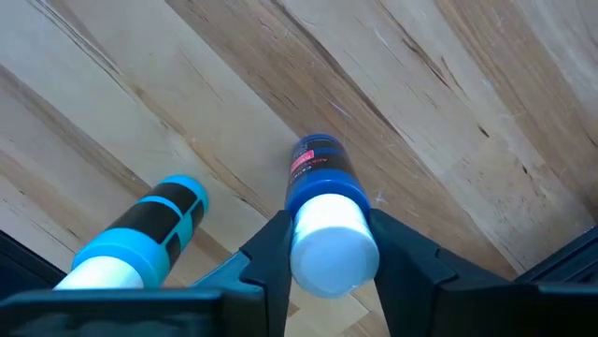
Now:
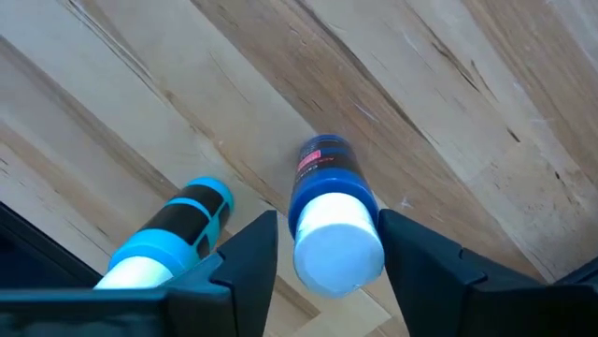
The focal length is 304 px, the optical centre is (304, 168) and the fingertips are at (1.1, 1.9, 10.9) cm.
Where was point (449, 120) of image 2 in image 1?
[422, 116]
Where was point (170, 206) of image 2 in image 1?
[140, 204]
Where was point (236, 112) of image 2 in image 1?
[209, 109]
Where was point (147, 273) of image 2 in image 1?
[112, 273]
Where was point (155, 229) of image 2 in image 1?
[123, 228]
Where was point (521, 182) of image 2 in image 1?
[492, 176]
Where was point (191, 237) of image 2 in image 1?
[160, 236]
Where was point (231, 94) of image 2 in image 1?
[203, 90]
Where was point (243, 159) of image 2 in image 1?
[217, 157]
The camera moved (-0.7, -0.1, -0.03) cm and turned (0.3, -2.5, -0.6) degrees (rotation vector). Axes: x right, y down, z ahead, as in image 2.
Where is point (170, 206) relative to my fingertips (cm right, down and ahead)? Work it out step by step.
In image 1: (140, 204)
Lens distortion: small
Corrected for the turn = (140, 204) rotated by (-0.3, 2.5, 0.6) degrees = (156, 203)
Shift in x = 156 - 170 = -14 px
Pixels from centre = 156 - 304 = -148 px
Depth = (focal length × move right - pixels from centre × move ahead) / shift = (304 × (-0.7) - (-148) × (-0.03)) / (-14) = (-212.8 - 4.44) / (-14) = -217.24 / (-14) = 15.5 cm
Right of the camera = (x - centre x) × depth / focal length = (170 - 304) × 15.5 / 304 = -6.8 cm
Down from the camera = (y - centre y) × depth / focal length = (206 - 168) × 15.5 / 304 = 1.9 cm
Offset = (right, down, depth) - fingertips = (-6.8, 1.9, 15.5) - (1.1, 1.9, 10.9) = (-7.9, 0.0, 4.6) cm
Is that point where the fingertips would close? no
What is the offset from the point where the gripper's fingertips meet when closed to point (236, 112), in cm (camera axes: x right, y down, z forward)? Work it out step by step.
In image 1: (209, 109)
Lens distortion: small
Corrected for the turn = (209, 109) rotated by (-0.3, 2.5, 0.6) degrees = (224, 110)
Shift in x = 224 - 236 = -12 px
Pixels from centre = 224 - 304 = -80 px
Depth = (focal length × move right - pixels from centre × move ahead) / shift = (304 × (-0.7) - (-80) × (-0.03)) / (-12) = (-212.8 - 2.4) / (-12) = -215.2 / (-12) = 17.9 cm
Right of the camera = (x - centre x) × depth / focal length = (236 - 304) × 17.9 / 304 = -4.0 cm
Down from the camera = (y - centre y) × depth / focal length = (112 - 168) × 17.9 / 304 = -3.3 cm
Offset = (right, down, depth) - fingertips = (-4.0, -3.3, 17.9) - (1.1, 1.9, 10.9) = (-5.1, -5.2, 7.0) cm
Is that point where the fingertips would close? no
